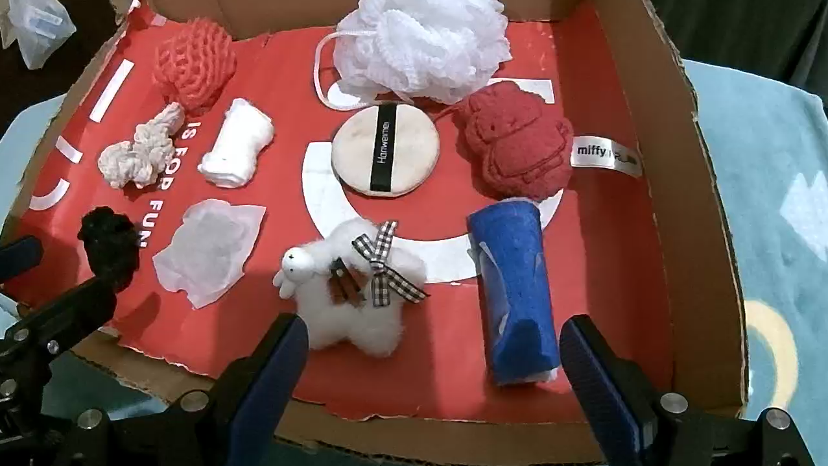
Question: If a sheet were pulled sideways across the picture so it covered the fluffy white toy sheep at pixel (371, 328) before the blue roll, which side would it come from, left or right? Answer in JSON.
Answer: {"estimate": "left"}

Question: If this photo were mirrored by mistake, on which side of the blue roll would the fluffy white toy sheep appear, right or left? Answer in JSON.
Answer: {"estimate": "right"}

